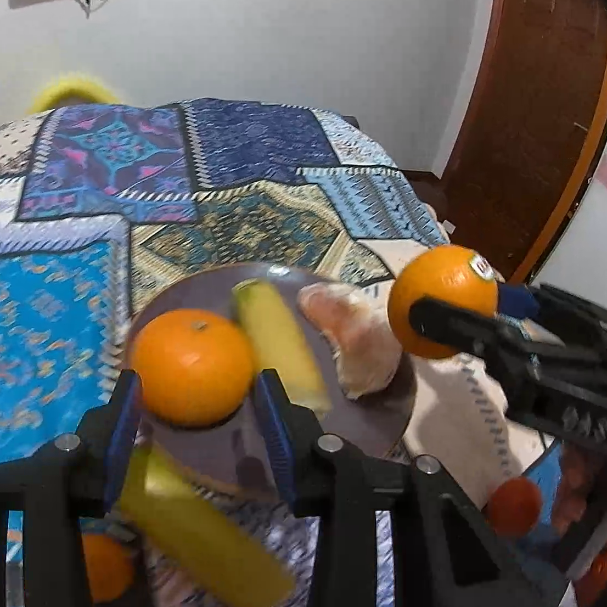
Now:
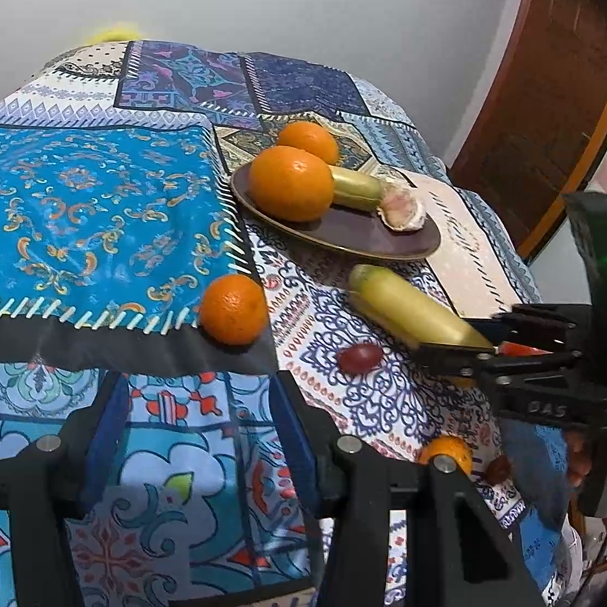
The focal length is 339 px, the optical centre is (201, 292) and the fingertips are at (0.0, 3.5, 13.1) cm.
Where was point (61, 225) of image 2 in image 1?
out of view
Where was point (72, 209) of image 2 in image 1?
out of view
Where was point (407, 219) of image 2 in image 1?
[370, 377]
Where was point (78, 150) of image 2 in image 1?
out of view
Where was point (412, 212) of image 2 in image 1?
[380, 362]
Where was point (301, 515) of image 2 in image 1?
out of view
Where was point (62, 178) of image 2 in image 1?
out of view
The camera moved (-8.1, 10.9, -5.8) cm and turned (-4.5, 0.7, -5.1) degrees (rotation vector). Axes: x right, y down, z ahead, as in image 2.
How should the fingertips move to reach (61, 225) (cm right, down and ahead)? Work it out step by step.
In image 1: out of view, so can't triangulate
Depth ≈ 20.6 cm
Right of the camera ≈ -9.2 cm
Down from the camera ≈ -4.4 cm
Offset = (right, down, depth) - fingertips = (-9.2, -4.4, 20.6) - (0.0, 3.5, 13.1) = (-9.2, -7.9, 7.5) cm
Would the fingertips close on that exact spot? no
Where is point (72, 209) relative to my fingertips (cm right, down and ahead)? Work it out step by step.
In image 1: out of view, so can't triangulate
Depth ≈ 21.6 cm
Right of the camera ≈ -8.8 cm
Down from the camera ≈ -5.7 cm
Offset = (right, down, depth) - fingertips = (-8.8, -5.7, 21.6) - (0.0, 3.5, 13.1) = (-8.8, -9.2, 8.5) cm
Would the fingertips close on that exact spot? no
